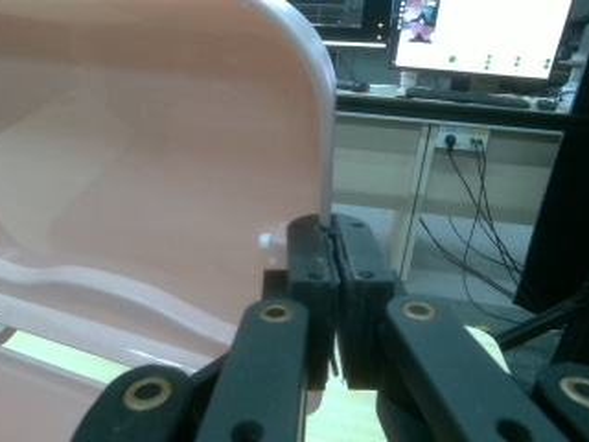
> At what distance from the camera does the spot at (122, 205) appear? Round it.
19 cm
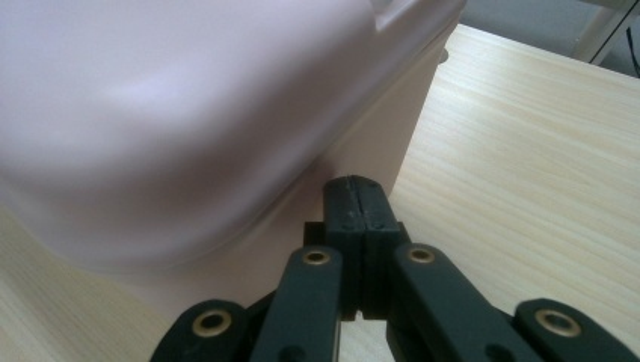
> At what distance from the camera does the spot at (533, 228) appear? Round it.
21 cm
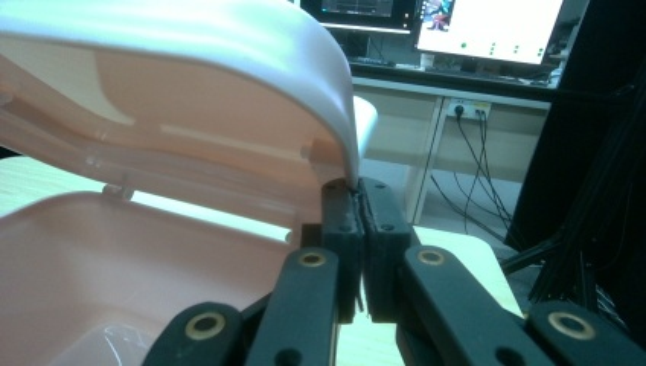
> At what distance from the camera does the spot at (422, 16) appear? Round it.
151 cm
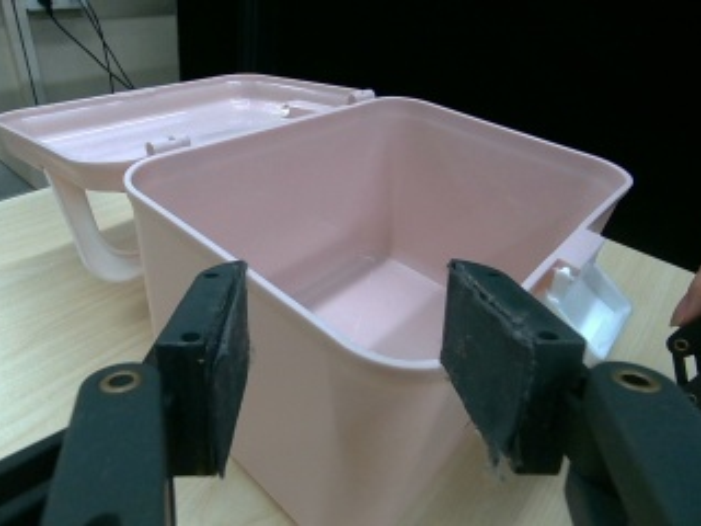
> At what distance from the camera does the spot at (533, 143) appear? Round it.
29 cm
